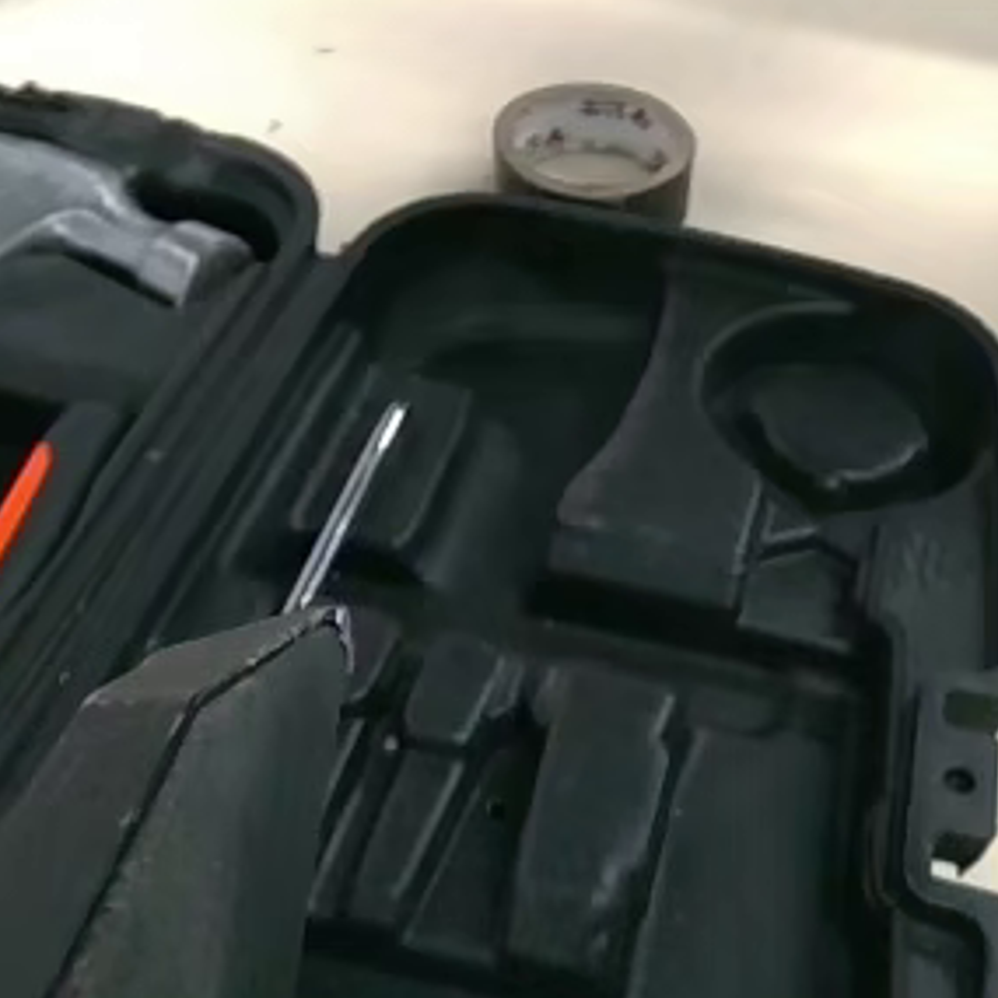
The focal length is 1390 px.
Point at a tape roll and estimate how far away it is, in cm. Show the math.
Location: (607, 145)
Endpoints: (495, 125), (691, 163)
Apparent size = sqrt((691 - 495)^2 + (163 - 125)^2) = 200 px
True size ≈ 5.0 cm
Depth = focal length * true size / apparent size = 1390 * 5.0 / 200 = 34.8 cm
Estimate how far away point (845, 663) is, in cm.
24.2
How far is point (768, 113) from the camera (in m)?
0.378
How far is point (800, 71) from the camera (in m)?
0.396
